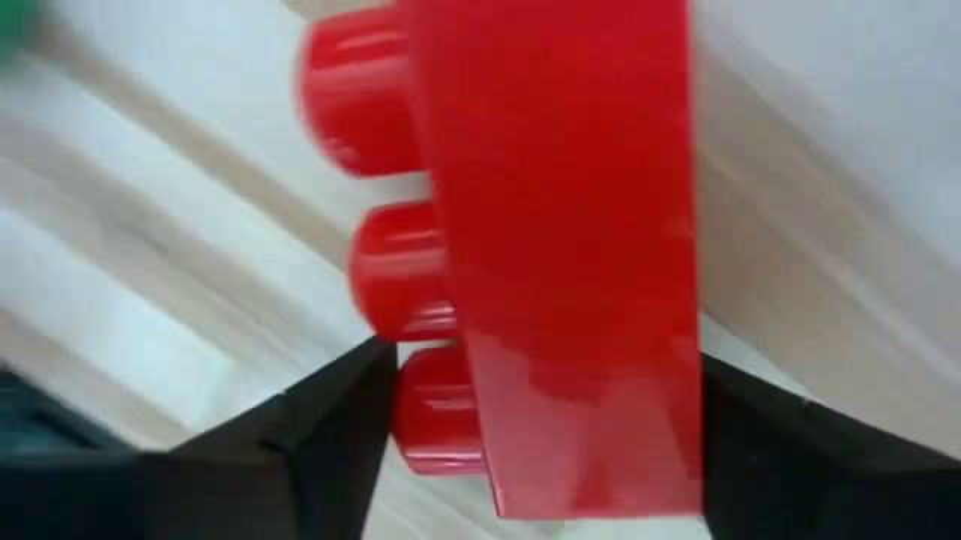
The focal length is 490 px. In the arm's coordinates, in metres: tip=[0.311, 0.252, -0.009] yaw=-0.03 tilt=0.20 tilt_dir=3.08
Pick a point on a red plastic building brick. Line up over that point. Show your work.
Red plastic building brick: pixel (518, 96)
Going straight down, the gripper lands at: (528, 354)
Error right in the image ~ 0.000 m
Error up in the image ~ 0.055 m
Image right, in the arm's axes = (cos(yaw), sin(yaw)) = (cos(-0.03), sin(-0.03)) = (1.000, -0.030)
Image up, in the arm's axes = (-sin(yaw), cos(yaw)) = (0.030, 1.000)
Move = error right * image right + error up * image up = 0.000 * (1.000, -0.030) + 0.055 * (0.030, 1.000) = (0.002, 0.055) m
Target = tip + move = (0.311, 0.252) + (0.002, 0.055) = (0.313, 0.307) m
Length of the move = sqrt(0.002**2 + 0.055**2) = 0.055 m
Lined up to begin with (within 0.02 m)? 0.055 >= 0.02, so no
